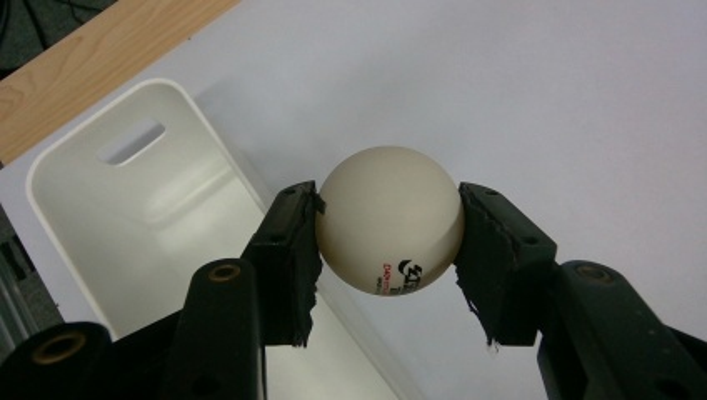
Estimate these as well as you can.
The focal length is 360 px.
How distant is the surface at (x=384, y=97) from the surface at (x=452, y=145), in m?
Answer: 0.064 m.
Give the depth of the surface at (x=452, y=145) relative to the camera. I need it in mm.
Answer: 270 mm.
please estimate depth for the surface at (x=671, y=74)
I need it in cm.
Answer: 26.8 cm.
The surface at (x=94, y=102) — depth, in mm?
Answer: 323 mm.
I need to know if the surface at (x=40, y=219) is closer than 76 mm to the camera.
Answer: No.
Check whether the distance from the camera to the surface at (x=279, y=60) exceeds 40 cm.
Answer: No.
